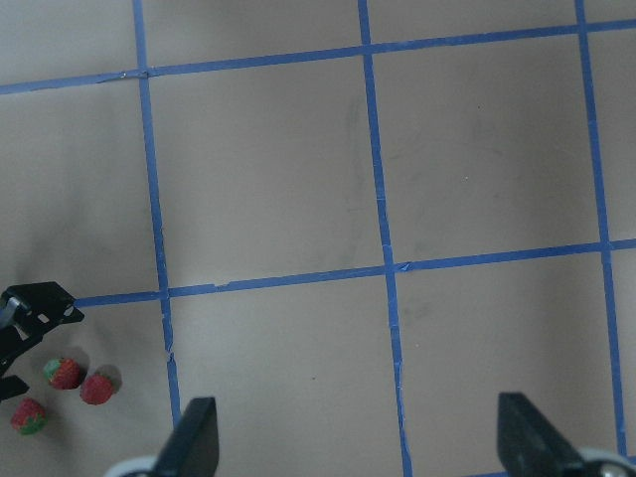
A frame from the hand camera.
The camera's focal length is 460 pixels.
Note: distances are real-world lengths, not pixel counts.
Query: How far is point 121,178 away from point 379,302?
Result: 0.307 meters
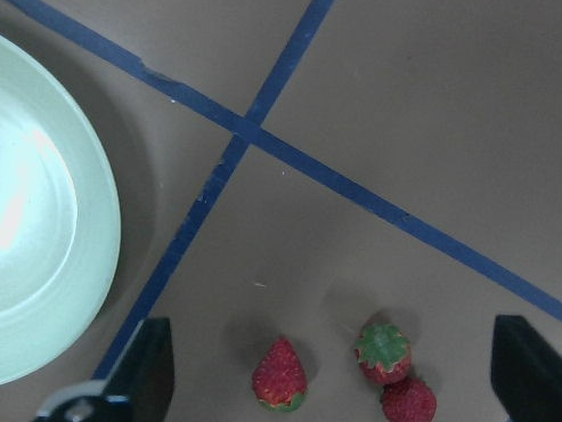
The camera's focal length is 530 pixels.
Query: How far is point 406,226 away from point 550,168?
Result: 0.084 meters
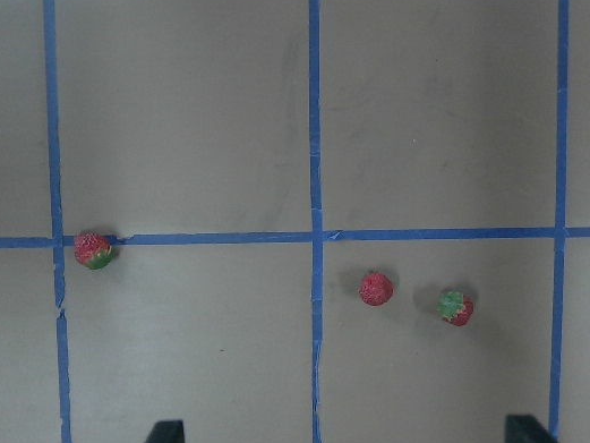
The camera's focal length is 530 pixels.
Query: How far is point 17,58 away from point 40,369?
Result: 0.291 meters
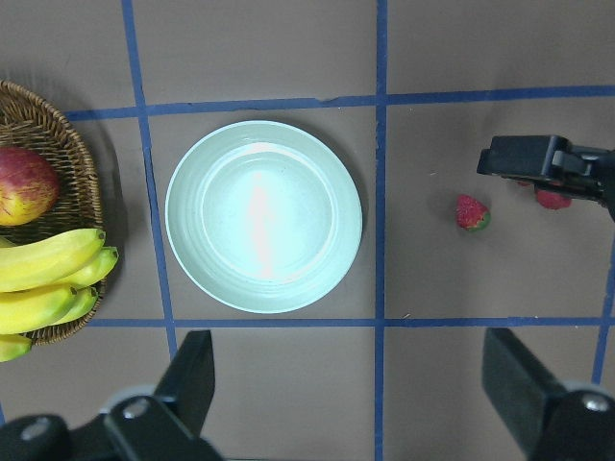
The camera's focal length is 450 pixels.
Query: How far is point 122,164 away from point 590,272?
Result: 0.498 meters
